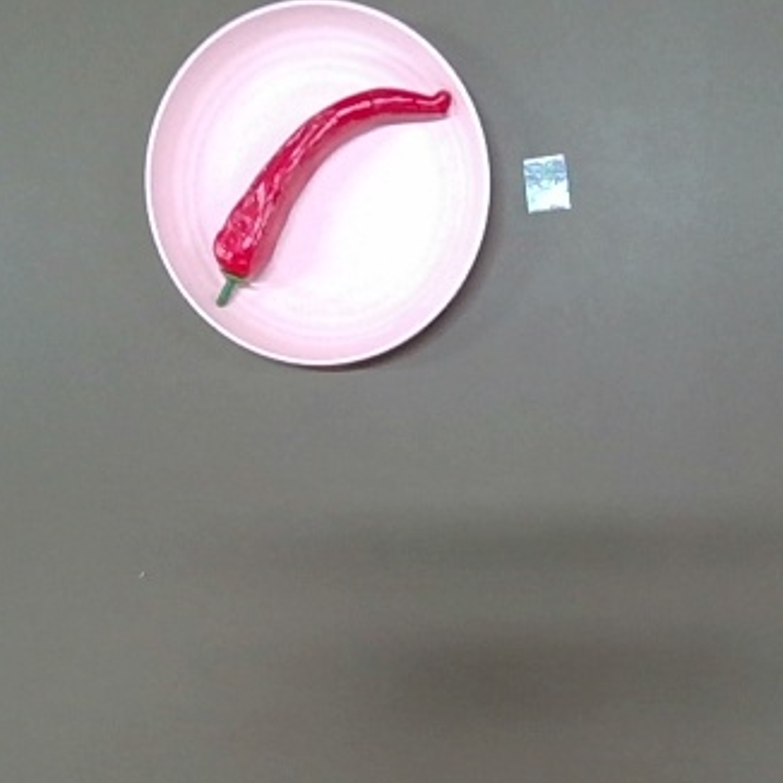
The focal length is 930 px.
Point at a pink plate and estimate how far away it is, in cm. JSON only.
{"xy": [378, 248], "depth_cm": 54.2}
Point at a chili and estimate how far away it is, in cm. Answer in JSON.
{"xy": [243, 243], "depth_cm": 52.8}
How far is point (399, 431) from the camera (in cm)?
56.2
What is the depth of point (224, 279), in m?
0.55
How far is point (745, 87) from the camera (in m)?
0.51
